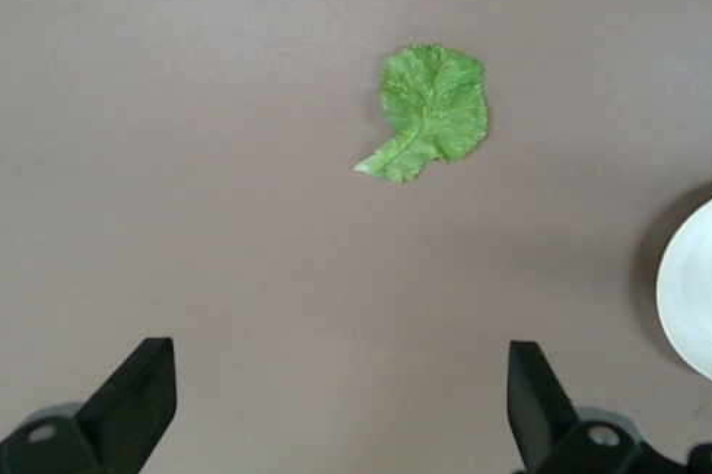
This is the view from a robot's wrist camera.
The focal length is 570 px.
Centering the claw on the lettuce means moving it 6.2 cm to the right and 7.3 cm up.
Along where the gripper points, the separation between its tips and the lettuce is 43.9 cm.
